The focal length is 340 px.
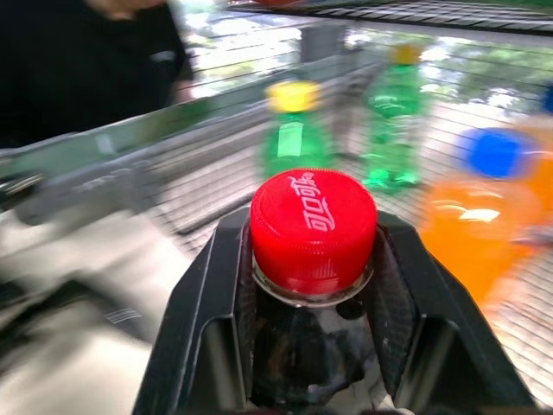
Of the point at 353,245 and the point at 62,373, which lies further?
the point at 62,373

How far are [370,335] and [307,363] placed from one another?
17 mm

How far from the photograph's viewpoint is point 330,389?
8.6 cm

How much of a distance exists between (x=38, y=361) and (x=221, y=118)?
321 millimetres

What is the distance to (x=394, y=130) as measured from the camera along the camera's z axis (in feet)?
1.190

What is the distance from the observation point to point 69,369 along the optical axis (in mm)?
245

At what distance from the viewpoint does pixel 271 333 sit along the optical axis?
0.083 m

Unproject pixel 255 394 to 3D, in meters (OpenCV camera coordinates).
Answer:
(-0.004, 0.048, 0.086)

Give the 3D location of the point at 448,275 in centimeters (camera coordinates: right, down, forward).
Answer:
(3.6, 1.4, 6.9)

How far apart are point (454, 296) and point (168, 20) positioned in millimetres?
982

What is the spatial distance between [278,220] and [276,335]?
3.0 cm

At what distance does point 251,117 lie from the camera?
482 mm

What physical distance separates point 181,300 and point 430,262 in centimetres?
5.1

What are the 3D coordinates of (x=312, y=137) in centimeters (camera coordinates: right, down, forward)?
(3.2, -5.6, 27.5)

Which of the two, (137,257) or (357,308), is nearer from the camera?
(357,308)

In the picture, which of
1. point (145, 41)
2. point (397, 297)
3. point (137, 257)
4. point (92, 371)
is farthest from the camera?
point (145, 41)

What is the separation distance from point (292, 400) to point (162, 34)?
3.104 ft

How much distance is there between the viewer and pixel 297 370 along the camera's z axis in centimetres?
8.5

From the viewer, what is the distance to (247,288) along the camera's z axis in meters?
0.073

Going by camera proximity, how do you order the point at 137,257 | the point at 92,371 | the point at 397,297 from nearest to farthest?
the point at 397,297 → the point at 92,371 → the point at 137,257

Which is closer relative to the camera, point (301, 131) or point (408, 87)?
point (301, 131)

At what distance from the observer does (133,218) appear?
401 mm

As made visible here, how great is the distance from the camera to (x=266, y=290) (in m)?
0.078
